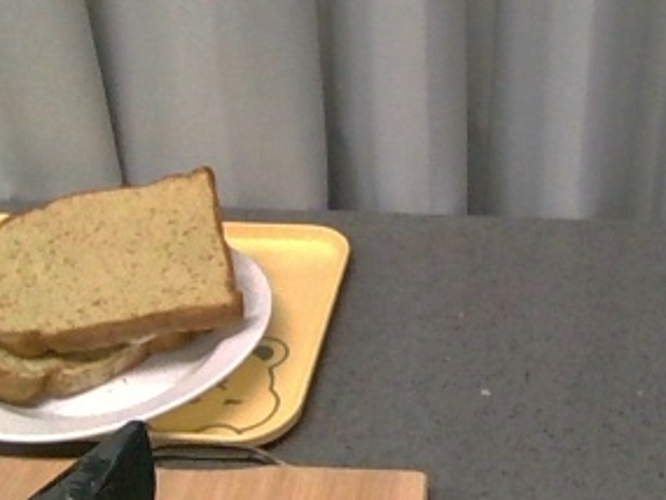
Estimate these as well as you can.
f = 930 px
- Distance from camera to point (347, 146) minus distance to point (386, 304): what is it in cm?
- 11.8 centimeters.
- Let me know the depth of point (309, 206). Use cm.
- 75.1 centimeters.
- Point (195, 195) and point (368, 220): which one is nearer to the camera?
- Point (195, 195).
- What depth would a depth sensor at the camera report for point (496, 470) in cm?
- 47.9 centimeters.
